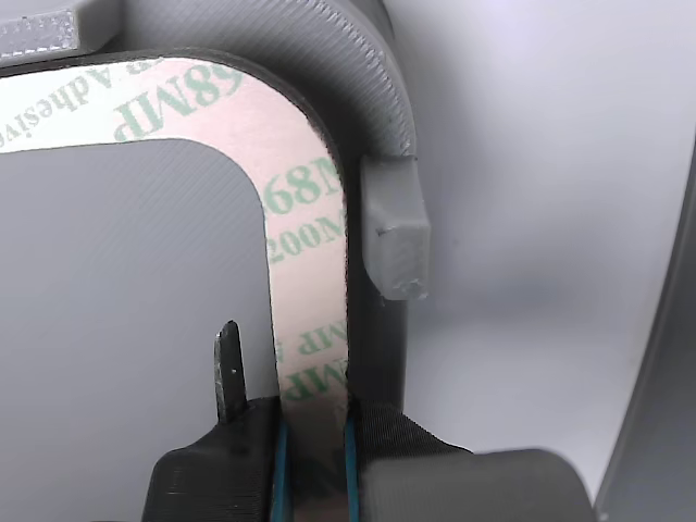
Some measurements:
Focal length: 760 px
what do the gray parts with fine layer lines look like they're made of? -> 3D-printed plastic
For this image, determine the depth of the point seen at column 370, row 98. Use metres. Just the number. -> 0.108
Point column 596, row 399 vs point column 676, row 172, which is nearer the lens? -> point column 676, row 172
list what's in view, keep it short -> gripper fingers, curved strip with printed backing, gray ridged parts, gray surfaces
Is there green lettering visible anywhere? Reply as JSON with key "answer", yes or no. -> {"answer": "yes"}
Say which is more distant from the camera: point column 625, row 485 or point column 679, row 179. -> point column 625, row 485
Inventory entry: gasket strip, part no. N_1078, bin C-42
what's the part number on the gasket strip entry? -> The part number is N_1078.
